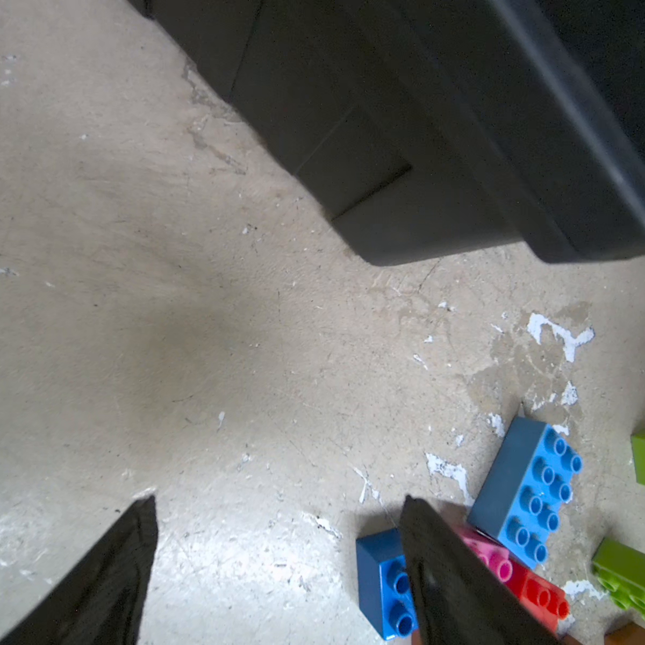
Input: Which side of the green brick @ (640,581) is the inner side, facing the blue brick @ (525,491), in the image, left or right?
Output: left
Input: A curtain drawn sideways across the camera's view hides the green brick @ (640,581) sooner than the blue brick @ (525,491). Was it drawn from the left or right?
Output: right
